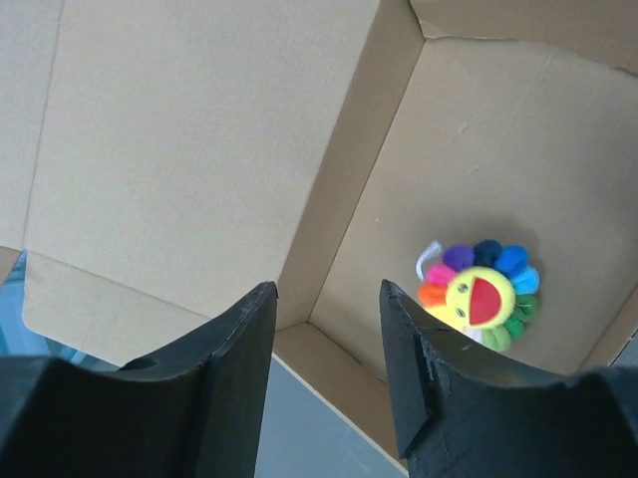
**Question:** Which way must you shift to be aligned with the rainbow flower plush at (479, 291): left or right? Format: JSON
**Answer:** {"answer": "right"}

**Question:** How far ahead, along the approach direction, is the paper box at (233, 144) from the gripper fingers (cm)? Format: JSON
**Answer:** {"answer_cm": 12.5}

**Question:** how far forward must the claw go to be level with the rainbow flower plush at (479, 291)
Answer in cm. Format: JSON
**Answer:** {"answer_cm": 4.2}

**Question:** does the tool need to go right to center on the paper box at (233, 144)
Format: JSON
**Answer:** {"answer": false}

